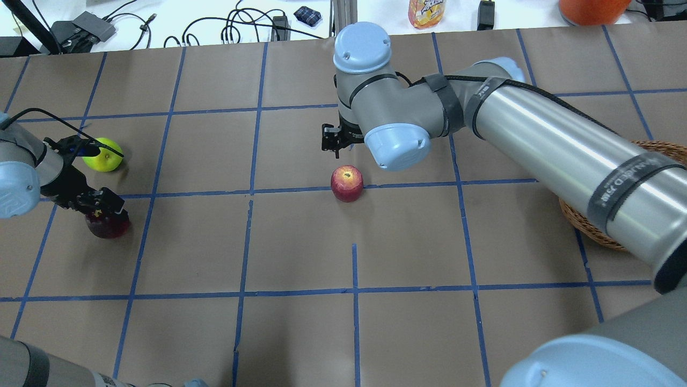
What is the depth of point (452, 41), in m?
1.045
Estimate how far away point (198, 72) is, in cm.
105.3
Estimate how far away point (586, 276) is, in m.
0.773
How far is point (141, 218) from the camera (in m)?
0.876
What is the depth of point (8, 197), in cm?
53.2
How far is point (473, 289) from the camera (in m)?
0.773
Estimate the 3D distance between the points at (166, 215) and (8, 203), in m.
0.346
